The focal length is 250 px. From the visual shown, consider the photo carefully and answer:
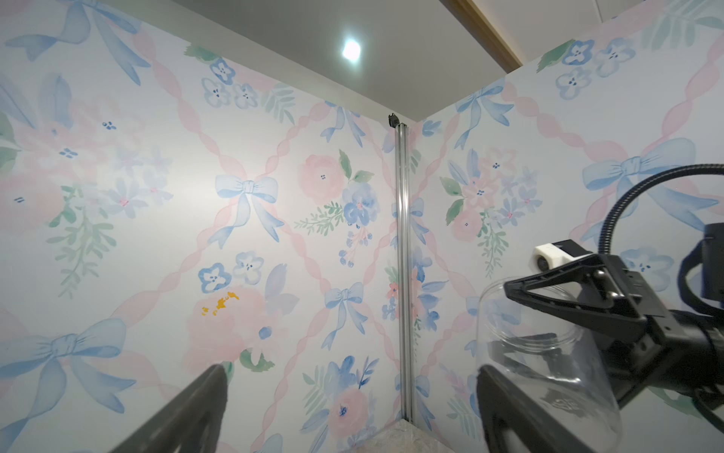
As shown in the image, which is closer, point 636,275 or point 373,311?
point 636,275

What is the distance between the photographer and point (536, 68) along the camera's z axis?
0.608 metres

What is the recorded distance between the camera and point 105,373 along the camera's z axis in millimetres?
427

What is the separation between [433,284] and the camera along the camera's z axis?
80.6 centimetres

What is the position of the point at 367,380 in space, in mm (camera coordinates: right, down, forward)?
(32, 424, 769)

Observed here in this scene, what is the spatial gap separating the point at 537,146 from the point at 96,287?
3.066 feet

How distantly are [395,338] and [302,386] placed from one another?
0.340 metres

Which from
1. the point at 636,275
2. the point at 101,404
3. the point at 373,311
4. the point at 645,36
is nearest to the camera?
the point at 636,275

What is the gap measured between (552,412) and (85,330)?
647mm

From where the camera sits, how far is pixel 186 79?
536 millimetres

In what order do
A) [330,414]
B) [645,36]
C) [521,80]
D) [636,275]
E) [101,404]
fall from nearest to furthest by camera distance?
[636,275] < [101,404] < [645,36] < [521,80] < [330,414]

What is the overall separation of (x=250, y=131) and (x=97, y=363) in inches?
19.94

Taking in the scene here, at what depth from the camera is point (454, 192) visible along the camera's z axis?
76.6 cm

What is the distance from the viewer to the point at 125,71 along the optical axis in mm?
472

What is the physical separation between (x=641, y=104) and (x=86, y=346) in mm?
1059

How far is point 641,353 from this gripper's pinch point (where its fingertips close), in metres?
0.232

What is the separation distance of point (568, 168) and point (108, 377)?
96.9cm

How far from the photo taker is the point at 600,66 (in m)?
0.519

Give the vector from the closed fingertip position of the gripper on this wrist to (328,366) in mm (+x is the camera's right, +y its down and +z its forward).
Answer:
(-78, 298, 600)

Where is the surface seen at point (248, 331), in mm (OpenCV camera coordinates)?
(-248, 215, 578)

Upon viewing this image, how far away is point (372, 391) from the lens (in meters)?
0.777

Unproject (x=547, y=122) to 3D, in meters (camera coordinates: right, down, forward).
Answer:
(0.446, -0.236, 0.589)

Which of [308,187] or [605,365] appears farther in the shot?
[308,187]

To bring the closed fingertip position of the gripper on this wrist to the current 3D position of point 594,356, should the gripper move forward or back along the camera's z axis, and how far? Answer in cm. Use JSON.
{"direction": "forward", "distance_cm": 11.9}

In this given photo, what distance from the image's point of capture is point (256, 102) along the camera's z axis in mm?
627

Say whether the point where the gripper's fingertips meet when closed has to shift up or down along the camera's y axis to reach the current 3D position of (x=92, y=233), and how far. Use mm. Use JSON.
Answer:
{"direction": "up", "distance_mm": 47}

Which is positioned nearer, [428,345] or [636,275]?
[636,275]
